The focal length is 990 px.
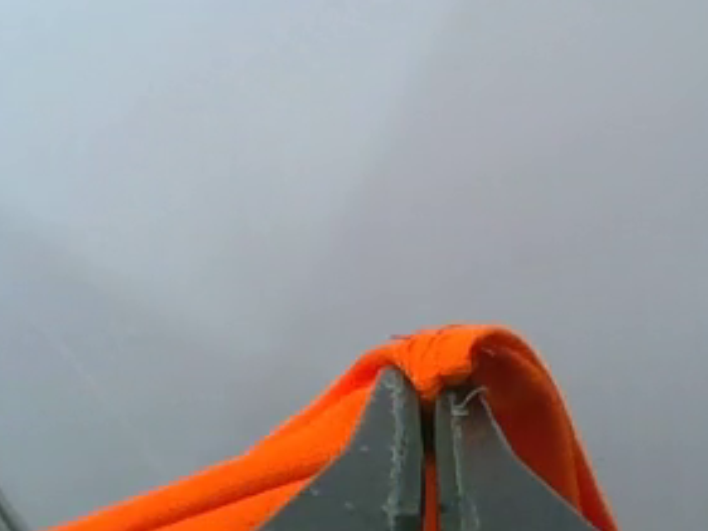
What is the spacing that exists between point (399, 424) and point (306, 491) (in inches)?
0.95

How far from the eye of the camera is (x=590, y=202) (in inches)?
30.29

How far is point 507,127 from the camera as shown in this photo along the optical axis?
764 millimetres

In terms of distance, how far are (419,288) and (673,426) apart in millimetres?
252

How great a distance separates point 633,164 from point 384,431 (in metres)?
0.671

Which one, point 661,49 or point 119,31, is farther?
point 119,31

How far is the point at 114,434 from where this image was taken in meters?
1.044

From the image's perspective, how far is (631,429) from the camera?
33.54 inches

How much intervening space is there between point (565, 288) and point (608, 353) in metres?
0.071

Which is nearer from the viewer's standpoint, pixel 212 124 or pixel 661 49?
pixel 661 49

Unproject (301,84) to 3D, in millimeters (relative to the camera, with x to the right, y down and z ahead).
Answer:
(-41, -146, 801)

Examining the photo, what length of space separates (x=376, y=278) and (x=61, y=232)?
30.6 cm

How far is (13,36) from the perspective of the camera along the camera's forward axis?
2.832 ft

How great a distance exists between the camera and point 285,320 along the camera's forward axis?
0.911 metres

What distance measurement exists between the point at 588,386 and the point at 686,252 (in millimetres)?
154

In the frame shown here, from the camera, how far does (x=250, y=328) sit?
0.928 metres

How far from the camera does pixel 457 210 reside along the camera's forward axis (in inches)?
31.84

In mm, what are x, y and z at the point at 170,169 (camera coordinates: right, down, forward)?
(-158, -83, 876)

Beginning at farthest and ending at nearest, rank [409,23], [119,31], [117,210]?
[117,210] > [119,31] > [409,23]

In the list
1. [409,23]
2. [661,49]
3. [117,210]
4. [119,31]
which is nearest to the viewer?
[661,49]

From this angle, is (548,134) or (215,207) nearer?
(548,134)

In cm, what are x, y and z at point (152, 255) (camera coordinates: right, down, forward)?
(-18.3, -0.9, 92.4)

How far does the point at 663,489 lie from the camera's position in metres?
0.871
